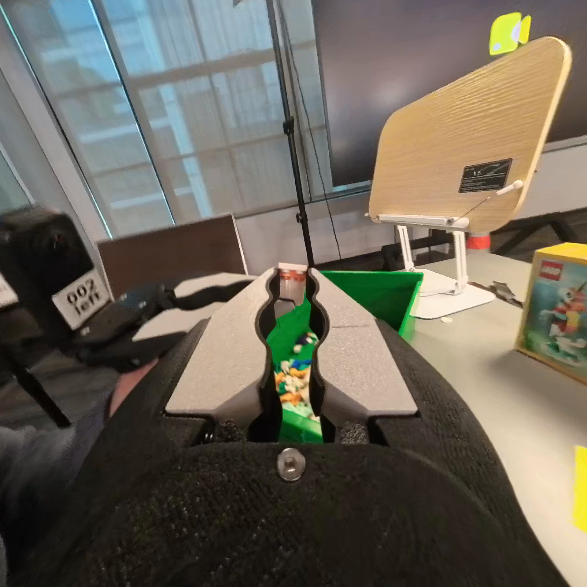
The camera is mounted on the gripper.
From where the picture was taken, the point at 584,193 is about 9.5 ft away.
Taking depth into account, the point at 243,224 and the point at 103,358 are 9.1 ft apart.
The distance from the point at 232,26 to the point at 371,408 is 10.6 ft.
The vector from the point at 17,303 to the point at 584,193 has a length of 16.0 ft.
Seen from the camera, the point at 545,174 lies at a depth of 9.1 ft.
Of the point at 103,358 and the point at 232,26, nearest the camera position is the point at 103,358.
